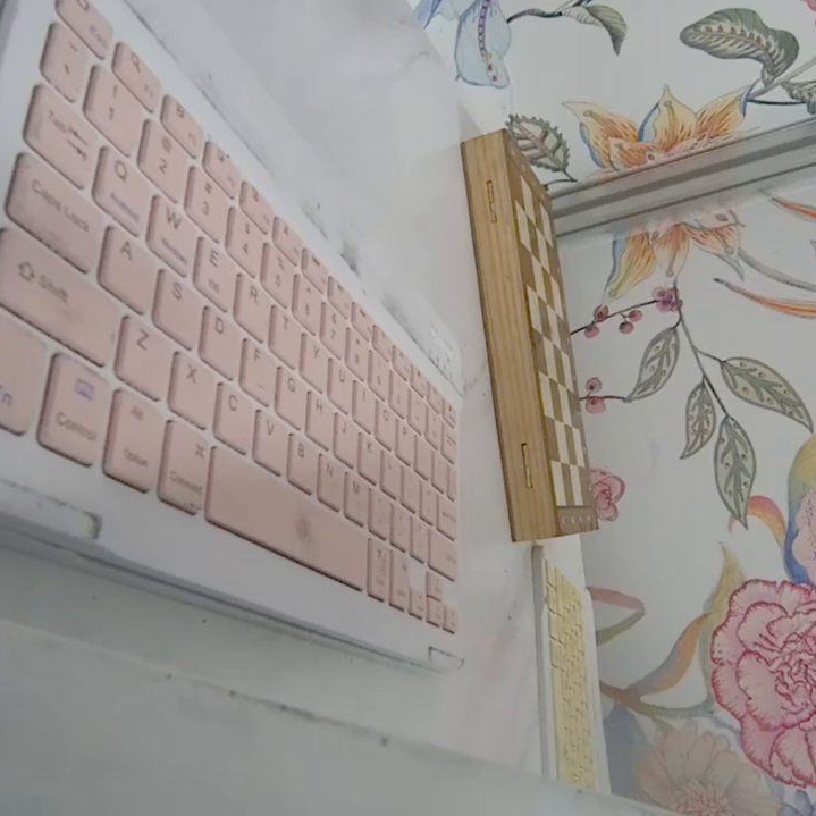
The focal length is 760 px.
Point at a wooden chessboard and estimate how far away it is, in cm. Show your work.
Location: (510, 205)
Opposite edges: (499, 131), (554, 535)
Apparent size = √((554 − 499)² + (535 − 131)²) = 408 px
Real size ≈ 23.7 cm
Depth = focal length × real size ÷ apparent size = 760 × 23.7 ÷ 408 = 44.1 cm
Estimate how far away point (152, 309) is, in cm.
18.0
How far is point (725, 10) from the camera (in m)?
0.544
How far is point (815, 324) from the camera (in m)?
0.662
